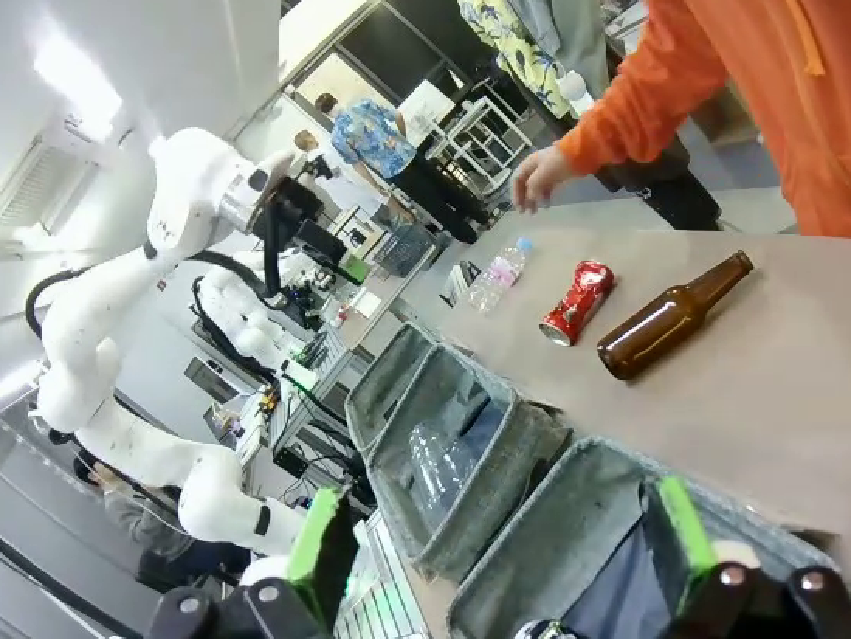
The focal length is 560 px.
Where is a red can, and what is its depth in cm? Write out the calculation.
Pixel: (561, 326)
Opposite edges: (553, 341), (602, 264)
Size in the image = sqrt((602 - 553)**2 + (341 - 264)**2) = 91 px
Actual size ~ 12.7 cm
Depth = focal length * actual size / size in the image = 560 * 12.7 / 91 = 78.2 cm
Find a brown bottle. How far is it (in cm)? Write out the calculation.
Pixel: (628, 349)
Opposite edges: (662, 293), (692, 333)
Size in the image = sqrt((692 - 662)**2 + (333 - 293)**2) = 50 px
Actual size ~ 5.3 cm
Depth = focal length * actual size / size in the image = 560 * 5.3 / 50 = 59.4 cm
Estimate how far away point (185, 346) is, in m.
5.230
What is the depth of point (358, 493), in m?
2.465
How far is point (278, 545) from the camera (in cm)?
97.6
